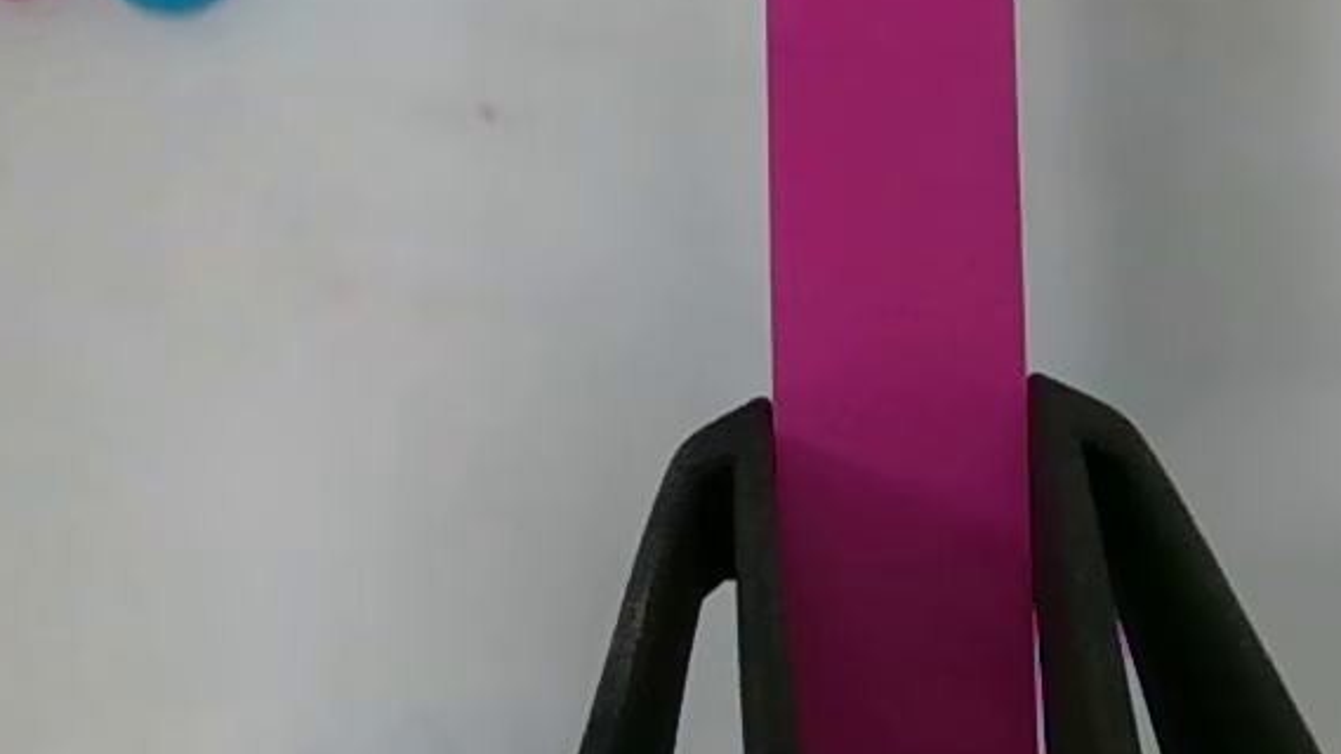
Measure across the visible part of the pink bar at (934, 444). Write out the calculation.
Actual size ≈ 2.1 cm
Edge pixels: (773, 451), (1028, 441)
Size in pixels = sqrt((1028 - 773)^2 + (451 - 441)^2) = 255 px
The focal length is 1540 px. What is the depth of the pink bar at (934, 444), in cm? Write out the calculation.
Depth = focal length * actual size / size in pixels = 1540 * 2.1 / 255 = 12.7 cm
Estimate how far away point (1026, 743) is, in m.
0.12
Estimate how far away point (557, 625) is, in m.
0.17
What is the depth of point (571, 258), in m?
0.17
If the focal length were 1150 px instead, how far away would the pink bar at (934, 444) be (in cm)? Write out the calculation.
Depth = focal length * actual size / size in pixels = 1150 * 2.1 / 255 = 9.5 cm
